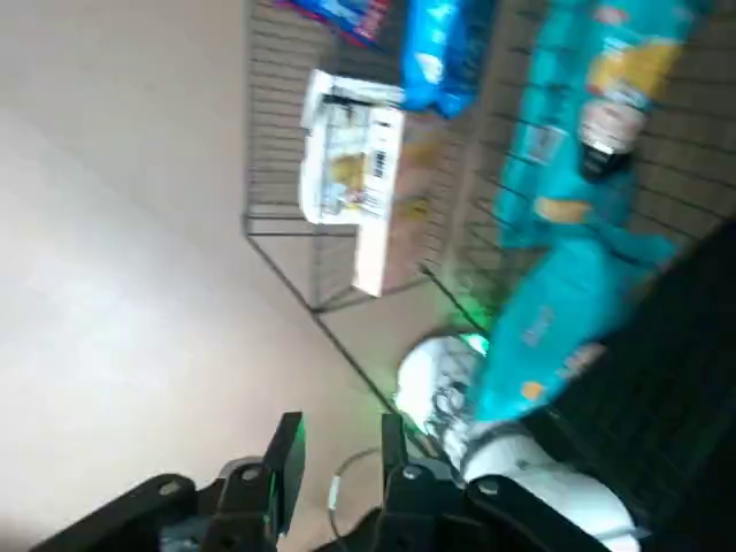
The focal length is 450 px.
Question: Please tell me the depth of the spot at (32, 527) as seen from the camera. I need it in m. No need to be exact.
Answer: 0.66m

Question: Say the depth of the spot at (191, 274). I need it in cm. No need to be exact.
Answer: 55cm

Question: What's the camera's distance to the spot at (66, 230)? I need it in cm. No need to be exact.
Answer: 48cm

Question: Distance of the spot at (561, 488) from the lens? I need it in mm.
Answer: 412mm

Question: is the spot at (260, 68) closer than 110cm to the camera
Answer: yes

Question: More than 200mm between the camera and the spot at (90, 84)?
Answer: yes

